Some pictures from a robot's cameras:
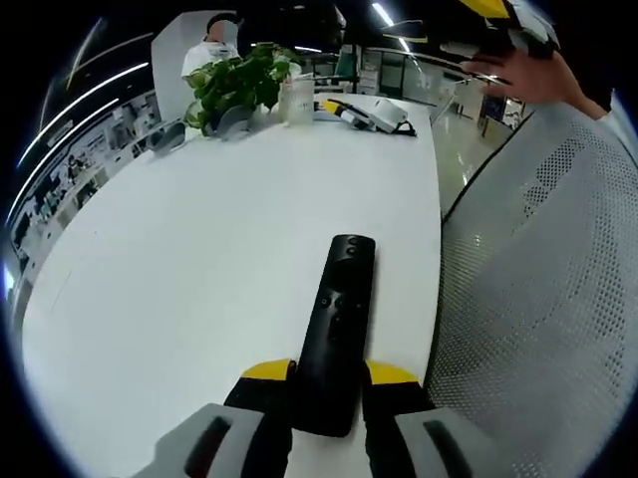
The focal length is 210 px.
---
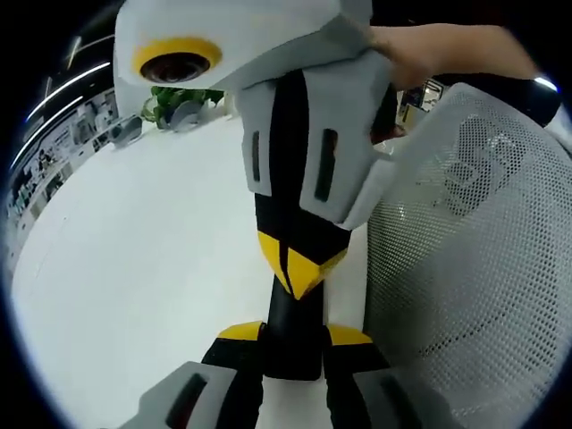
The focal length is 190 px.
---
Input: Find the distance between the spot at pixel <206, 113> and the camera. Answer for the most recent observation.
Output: about 50.3 cm
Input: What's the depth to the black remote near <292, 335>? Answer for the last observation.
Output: about 9.7 cm
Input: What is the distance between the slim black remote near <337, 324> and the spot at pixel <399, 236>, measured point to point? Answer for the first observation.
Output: about 11.7 cm
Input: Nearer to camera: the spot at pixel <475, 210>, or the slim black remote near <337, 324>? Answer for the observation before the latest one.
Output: the slim black remote near <337, 324>
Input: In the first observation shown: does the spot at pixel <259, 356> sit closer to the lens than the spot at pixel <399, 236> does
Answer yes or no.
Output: yes
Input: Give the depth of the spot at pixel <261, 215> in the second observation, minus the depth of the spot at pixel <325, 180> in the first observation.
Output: -15.4 cm
